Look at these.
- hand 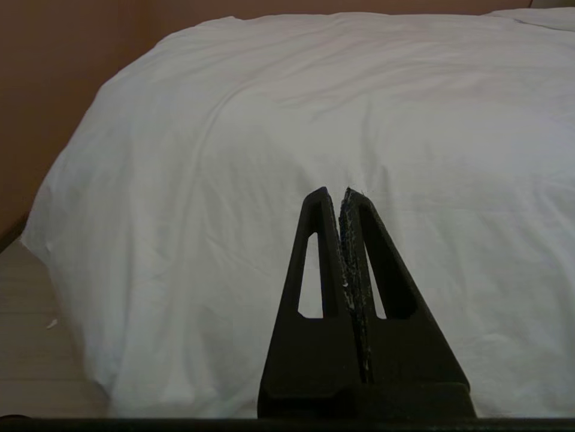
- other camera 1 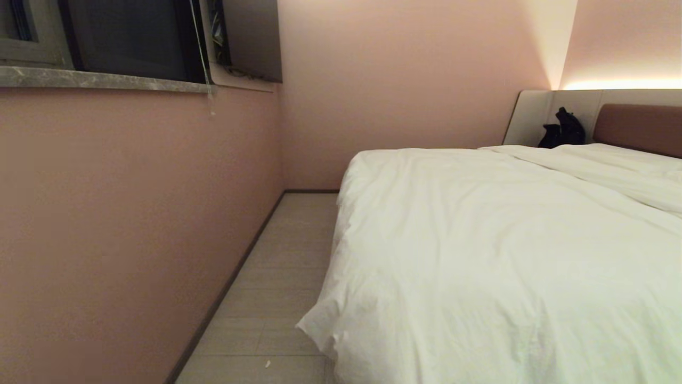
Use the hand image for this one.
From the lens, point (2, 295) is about 44 inches away.
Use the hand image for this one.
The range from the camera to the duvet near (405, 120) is 20 inches.
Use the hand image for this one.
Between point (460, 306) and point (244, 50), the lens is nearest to point (460, 306).
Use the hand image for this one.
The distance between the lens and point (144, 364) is 17 inches.
